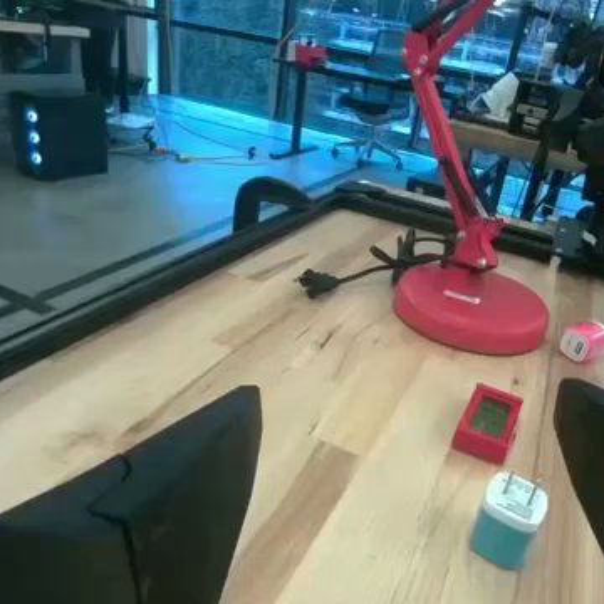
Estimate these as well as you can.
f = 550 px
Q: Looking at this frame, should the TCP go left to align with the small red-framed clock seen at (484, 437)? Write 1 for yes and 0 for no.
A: 0
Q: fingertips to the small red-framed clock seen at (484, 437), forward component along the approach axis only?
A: Around 19.8 centimetres
